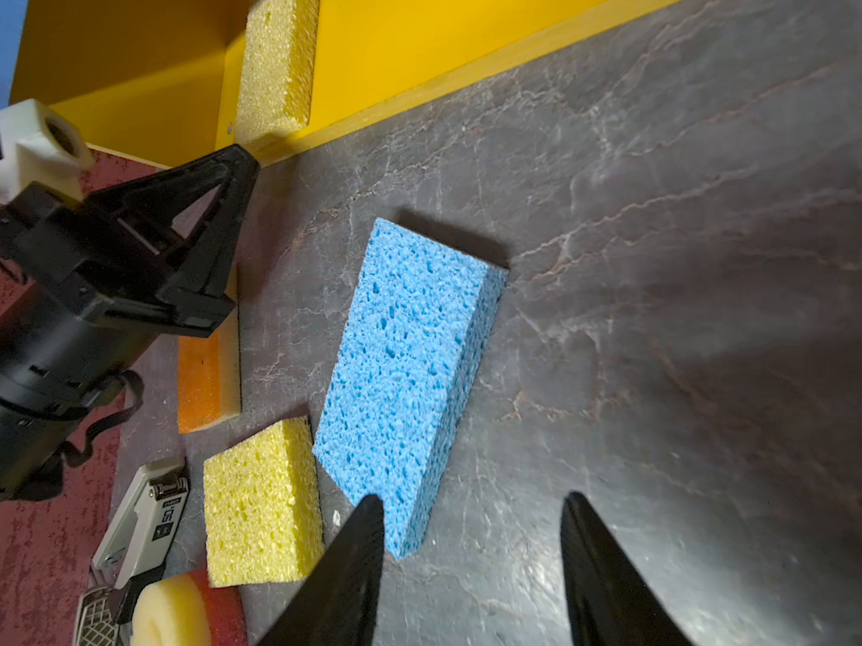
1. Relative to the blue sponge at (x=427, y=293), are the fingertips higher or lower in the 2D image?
lower
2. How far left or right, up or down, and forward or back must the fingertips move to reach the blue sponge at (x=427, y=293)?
1.7 centimeters left, 1.1 centimeters up, 8.9 centimeters forward
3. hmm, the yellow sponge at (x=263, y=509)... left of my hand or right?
left
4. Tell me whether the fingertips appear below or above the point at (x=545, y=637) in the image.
above
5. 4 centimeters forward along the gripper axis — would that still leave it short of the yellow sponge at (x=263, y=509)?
yep
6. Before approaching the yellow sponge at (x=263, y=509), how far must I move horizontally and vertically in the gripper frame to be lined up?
11.7 centimeters left, 12.2 centimeters down
